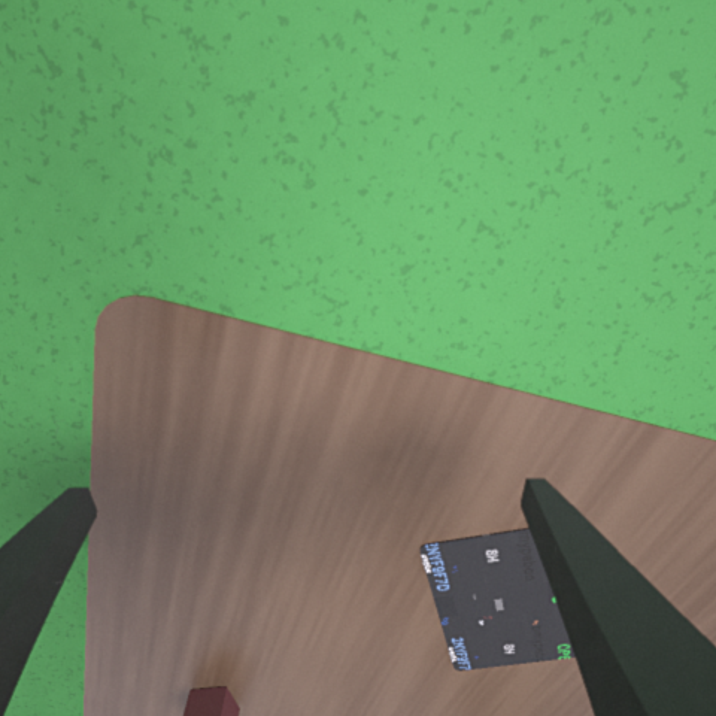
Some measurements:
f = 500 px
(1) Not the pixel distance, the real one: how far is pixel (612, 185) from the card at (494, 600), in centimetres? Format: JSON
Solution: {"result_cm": 15.7}
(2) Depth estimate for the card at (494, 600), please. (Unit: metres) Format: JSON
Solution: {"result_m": 0.200}
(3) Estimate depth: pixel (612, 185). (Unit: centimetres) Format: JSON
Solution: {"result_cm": 11.9}
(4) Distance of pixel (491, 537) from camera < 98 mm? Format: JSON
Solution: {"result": false}
